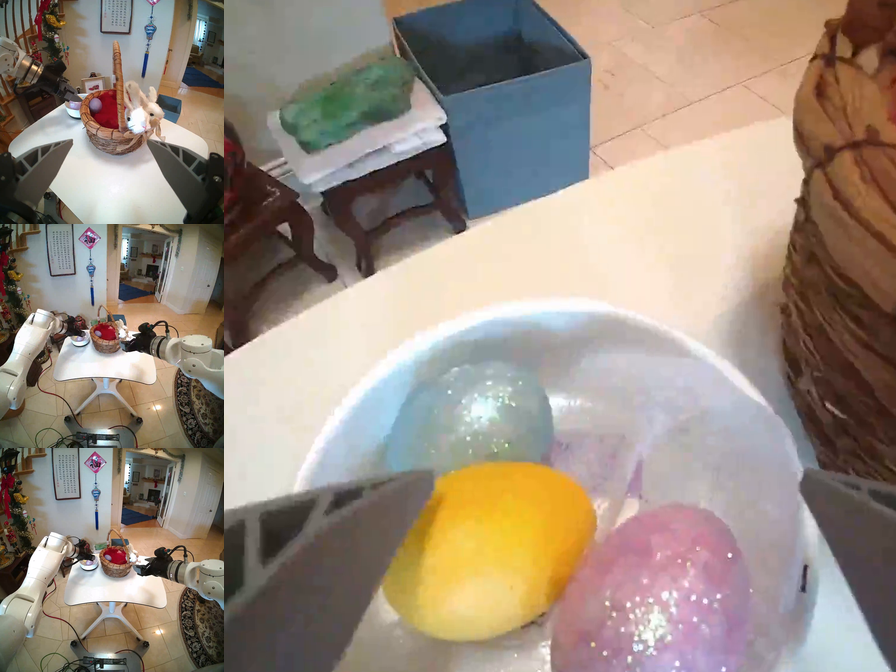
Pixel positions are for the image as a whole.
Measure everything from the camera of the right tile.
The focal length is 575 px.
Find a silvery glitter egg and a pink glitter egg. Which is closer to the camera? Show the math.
Silvery glitter egg: pixel (470, 418), depth ≈ 15.7 cm
Pink glitter egg: pixel (651, 627), depth ≈ 12.0 cm
Depths: 12.0 < 15.7
Closer: pink glitter egg
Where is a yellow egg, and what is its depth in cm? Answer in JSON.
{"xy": [490, 548], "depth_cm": 13.3}
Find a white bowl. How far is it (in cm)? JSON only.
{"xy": [720, 428], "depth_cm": 17.4}
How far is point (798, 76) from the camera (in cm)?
176.8
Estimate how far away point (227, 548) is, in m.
0.073
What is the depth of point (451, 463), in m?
0.154
